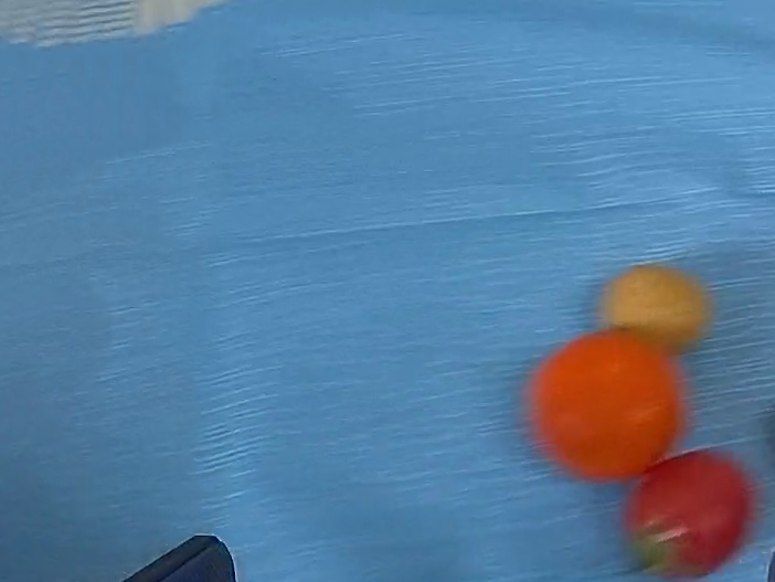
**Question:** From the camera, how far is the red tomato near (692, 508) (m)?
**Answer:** 0.182 m

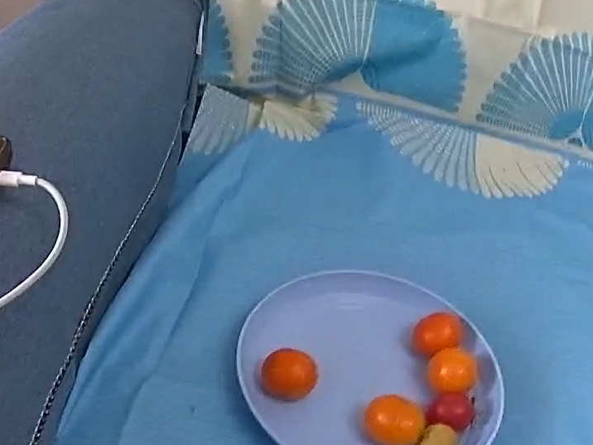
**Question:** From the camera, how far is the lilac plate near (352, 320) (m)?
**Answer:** 0.466 m

